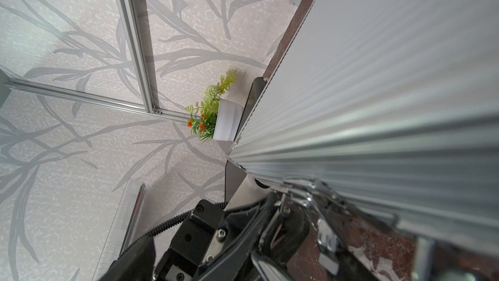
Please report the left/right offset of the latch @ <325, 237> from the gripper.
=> 38 millimetres right.
